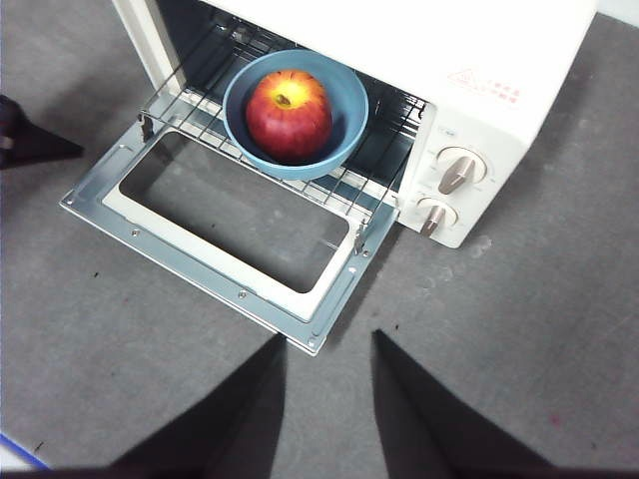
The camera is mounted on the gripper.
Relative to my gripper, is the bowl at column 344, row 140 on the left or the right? right
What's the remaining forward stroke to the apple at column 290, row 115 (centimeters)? 26.9 cm
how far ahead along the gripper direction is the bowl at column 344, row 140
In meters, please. 0.289 m
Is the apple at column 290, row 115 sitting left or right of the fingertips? left
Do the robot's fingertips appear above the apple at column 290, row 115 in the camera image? no
